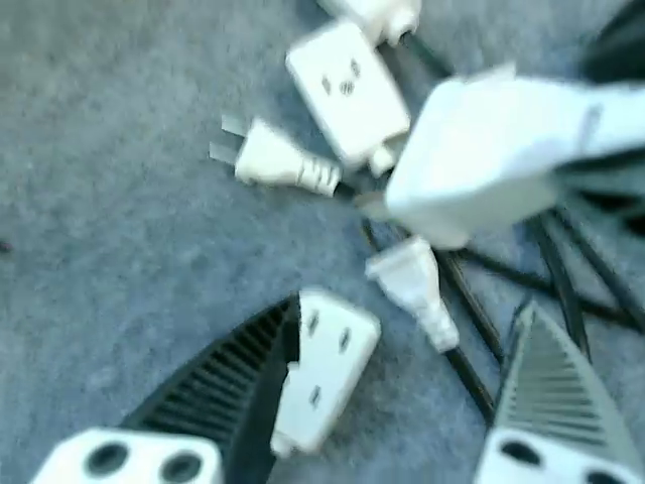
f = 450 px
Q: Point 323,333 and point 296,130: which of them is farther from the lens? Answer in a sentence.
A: Given point 323,333 and point 296,130, the farther one from the lens is point 296,130.
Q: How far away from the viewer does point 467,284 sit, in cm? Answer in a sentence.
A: The z-distance from the camera to point 467,284 is 16.5 cm.
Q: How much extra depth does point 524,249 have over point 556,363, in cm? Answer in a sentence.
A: Along the optical axis, point 524,249 is offset behind point 556,363 by 7.5 cm.
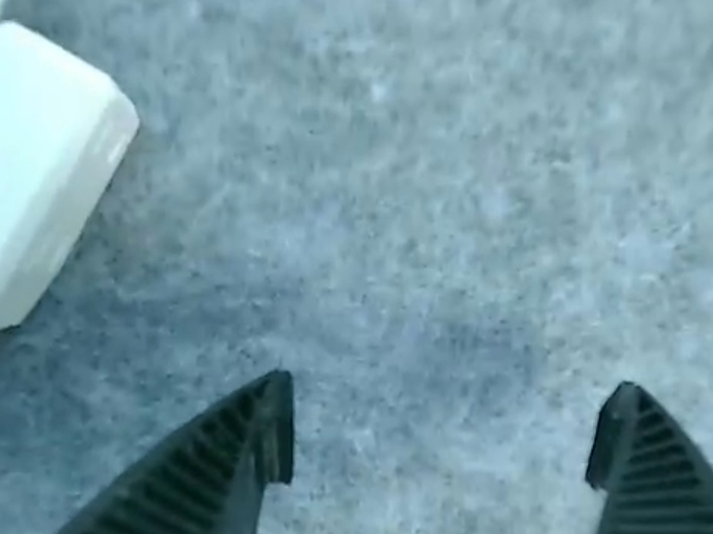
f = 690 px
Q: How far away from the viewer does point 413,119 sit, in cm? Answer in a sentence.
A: The z-distance from the camera to point 413,119 is 13.4 cm.
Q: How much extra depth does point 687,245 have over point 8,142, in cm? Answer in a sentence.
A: Along the optical axis, point 687,245 is offset behind point 8,142 by 3.1 cm.
